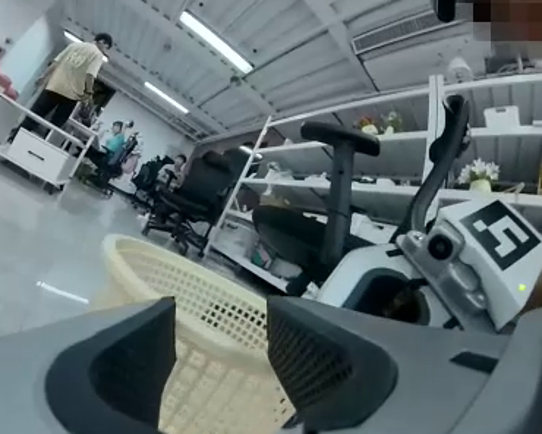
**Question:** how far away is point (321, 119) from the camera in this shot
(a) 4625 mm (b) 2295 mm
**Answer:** b

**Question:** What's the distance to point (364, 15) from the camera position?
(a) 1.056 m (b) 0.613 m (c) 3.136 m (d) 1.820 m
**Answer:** d

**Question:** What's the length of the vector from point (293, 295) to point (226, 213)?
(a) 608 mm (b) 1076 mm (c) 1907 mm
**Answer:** c

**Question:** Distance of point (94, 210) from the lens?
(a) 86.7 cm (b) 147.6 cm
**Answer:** b

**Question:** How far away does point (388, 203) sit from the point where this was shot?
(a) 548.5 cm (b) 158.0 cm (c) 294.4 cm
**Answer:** b

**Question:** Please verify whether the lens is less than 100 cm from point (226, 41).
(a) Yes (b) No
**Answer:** b

